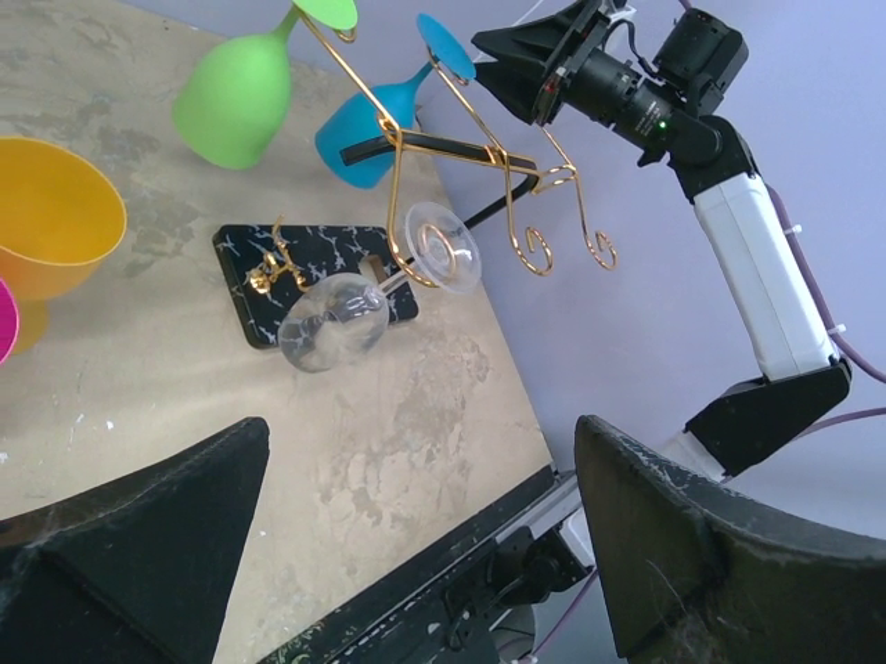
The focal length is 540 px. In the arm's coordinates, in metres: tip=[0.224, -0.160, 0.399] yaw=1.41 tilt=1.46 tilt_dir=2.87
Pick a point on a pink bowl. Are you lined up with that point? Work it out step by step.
Pink bowl: at (7, 305)
Going straight down, the gripper lands at: (44, 586)
Gap right in the image ~ -0.095 m
Gap up in the image ~ 0.108 m
Image right, in the arm's axes = (cos(yaw), sin(yaw)) = (cos(1.41), sin(1.41)) = (0.160, 0.987)
Image up, in the arm's axes = (-sin(yaw), cos(yaw)) = (-0.987, 0.160)
Move = gap right * image right + gap up * image up = -0.095 * (0.160, 0.987) + 0.108 * (-0.987, 0.160) = (-0.122, -0.076) m
Goal = tip + move = (0.224, -0.160) + (-0.122, -0.076) = (0.102, -0.236) m
Length of the move = sqrt((-0.122)**2 + (-0.076)**2) = 0.144 m
Lined up (within 0.02 m)? 0.144 >= 0.02, so no
